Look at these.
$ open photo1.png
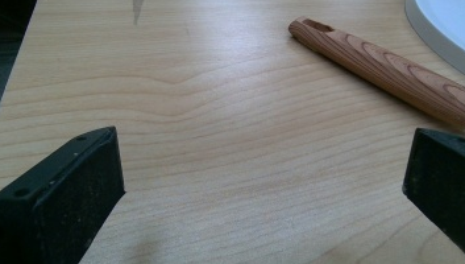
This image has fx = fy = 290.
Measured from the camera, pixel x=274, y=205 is twelve centimetres away.
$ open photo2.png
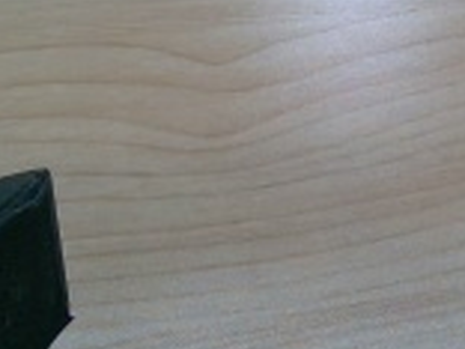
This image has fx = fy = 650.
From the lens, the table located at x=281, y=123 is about fifteen centimetres away.
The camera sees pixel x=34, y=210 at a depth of nine centimetres.
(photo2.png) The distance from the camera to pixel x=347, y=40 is seventeen centimetres.
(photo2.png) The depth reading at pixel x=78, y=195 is fourteen centimetres.
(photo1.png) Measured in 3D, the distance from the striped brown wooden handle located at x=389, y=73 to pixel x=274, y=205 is ten centimetres.
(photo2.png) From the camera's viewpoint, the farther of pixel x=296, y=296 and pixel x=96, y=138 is pixel x=96, y=138.
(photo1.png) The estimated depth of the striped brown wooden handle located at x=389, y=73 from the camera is sixteen centimetres.
